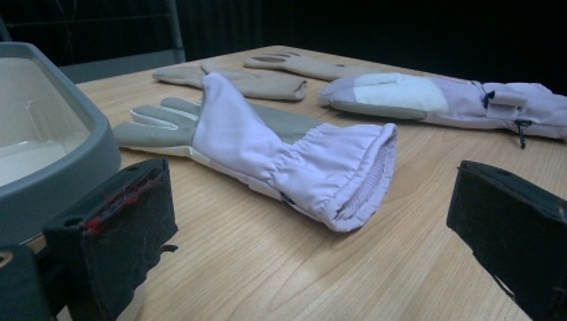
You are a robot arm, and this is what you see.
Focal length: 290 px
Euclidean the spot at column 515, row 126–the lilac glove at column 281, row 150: 25 cm
